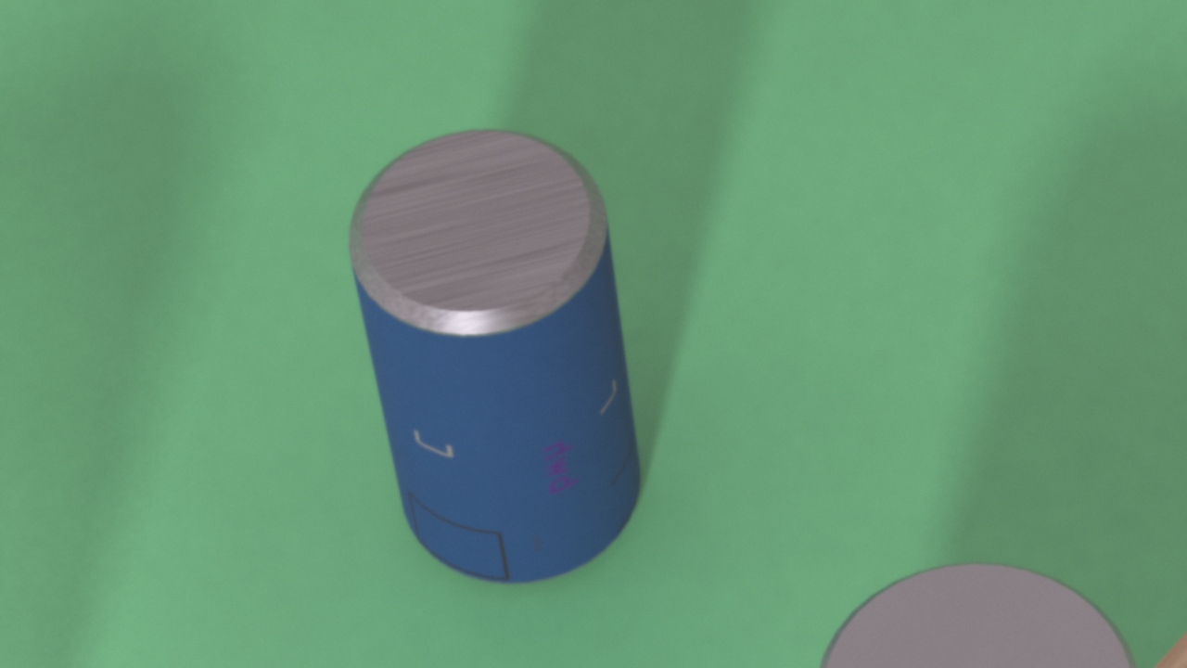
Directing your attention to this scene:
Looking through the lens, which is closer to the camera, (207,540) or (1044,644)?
(1044,644)

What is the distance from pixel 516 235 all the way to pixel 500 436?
2.22 inches

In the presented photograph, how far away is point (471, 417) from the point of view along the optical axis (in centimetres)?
112.8

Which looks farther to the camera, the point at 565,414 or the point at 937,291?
the point at 937,291

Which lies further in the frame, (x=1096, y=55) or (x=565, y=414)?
(x=1096, y=55)

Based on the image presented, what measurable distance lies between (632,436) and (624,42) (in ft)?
0.548

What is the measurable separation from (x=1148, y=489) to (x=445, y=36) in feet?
0.861

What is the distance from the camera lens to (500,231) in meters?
1.113

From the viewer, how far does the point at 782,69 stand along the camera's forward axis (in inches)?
51.01

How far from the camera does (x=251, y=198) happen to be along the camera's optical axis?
1.284 m

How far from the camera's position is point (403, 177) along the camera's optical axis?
1.126 m

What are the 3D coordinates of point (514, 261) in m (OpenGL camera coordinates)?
(-0.020, 0.018, -1.107)

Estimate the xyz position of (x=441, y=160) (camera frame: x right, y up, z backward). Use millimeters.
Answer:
(-39, 44, -1128)

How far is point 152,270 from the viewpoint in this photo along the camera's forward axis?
1271mm

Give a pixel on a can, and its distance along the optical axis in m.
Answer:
[498, 353], 1.107 m

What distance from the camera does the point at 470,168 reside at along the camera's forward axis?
1.126m

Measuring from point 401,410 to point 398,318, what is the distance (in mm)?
46

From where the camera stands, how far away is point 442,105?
129.8 centimetres
